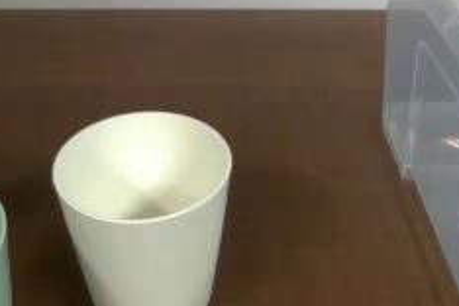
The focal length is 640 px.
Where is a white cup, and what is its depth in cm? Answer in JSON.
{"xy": [142, 165], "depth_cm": 31.5}
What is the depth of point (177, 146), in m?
0.309
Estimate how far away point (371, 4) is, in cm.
62.6
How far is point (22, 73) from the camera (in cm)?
52.3
